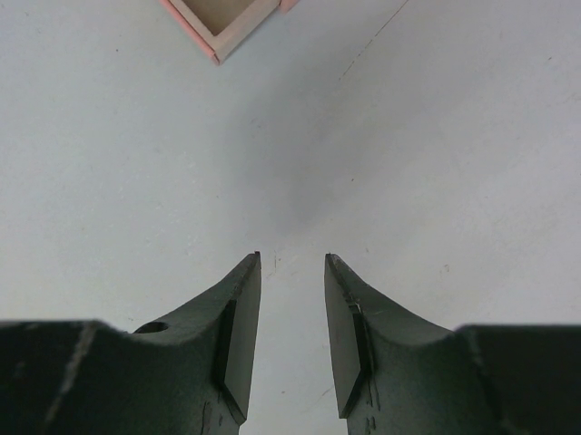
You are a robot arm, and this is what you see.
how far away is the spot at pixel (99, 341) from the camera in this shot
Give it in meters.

around 0.034 meters

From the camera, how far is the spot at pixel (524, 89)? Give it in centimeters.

around 19.4 centimeters

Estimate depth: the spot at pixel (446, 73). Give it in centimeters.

around 18.7 centimeters

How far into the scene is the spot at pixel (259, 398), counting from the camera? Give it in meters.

around 0.232 meters

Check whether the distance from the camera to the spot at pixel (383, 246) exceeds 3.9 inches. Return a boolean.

true

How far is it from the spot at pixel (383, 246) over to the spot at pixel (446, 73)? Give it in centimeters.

around 10.0 centimeters

